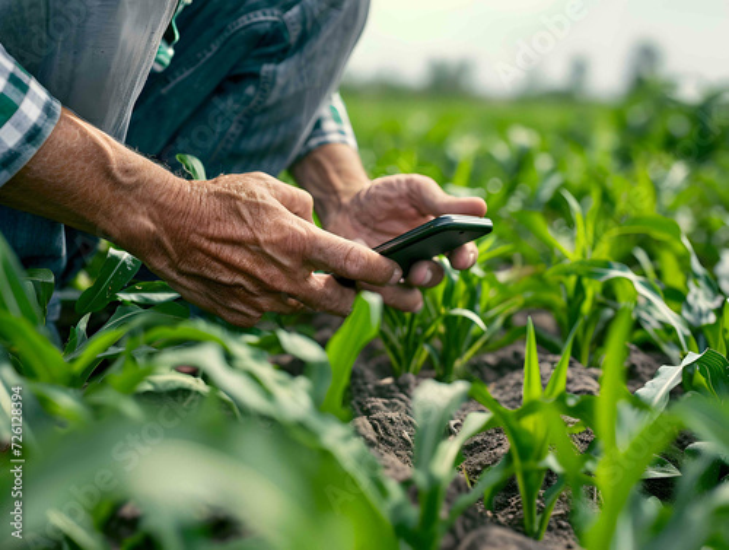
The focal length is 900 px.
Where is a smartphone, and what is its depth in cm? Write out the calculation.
Location: (432, 239)
Edges: (337, 277), (489, 219)
Span in the image = √((489 - 337)² + (277 - 219)²) = 163 px
Real span ≈ 13.9 cm
Depth = focal length × real span / span in the image = 900 × 13.9 / 163 = 76.7 cm
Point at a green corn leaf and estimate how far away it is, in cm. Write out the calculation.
Location: (613, 380)
Edges: (605, 452), (623, 308)
Span in the image = √((623 - 605)² + (452 - 308)²) = 145 px
Real span ≈ 8.7 cm
Depth = focal length × real span / span in the image = 900 × 8.7 / 145 = 54.0 cm
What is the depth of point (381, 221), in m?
0.952
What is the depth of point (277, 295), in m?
0.792
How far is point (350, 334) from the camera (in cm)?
58.5
